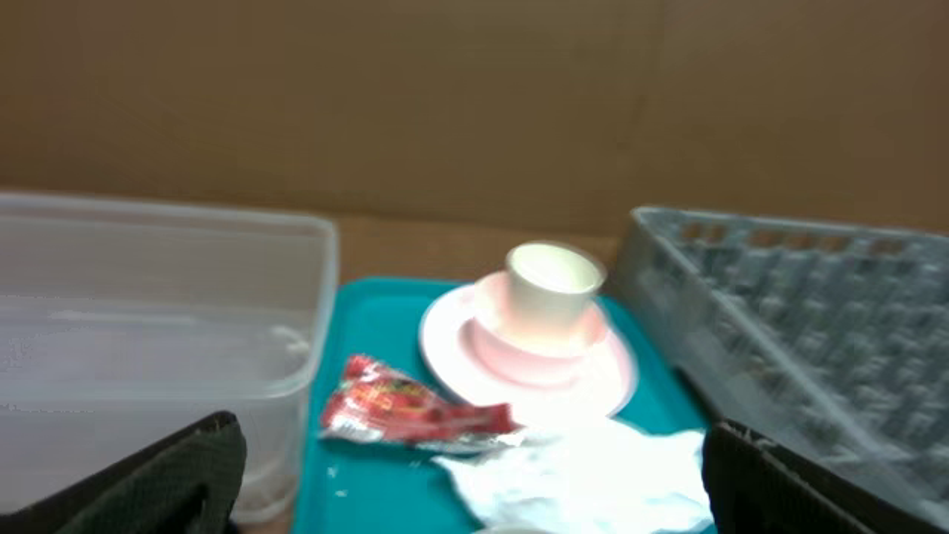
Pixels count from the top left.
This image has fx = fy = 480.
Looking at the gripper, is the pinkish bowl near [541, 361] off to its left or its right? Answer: Right
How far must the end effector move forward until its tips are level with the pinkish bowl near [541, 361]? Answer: About 0.234 metres
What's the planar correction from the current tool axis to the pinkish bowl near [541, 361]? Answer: Right: 0.051 metres; down: 0.157 metres
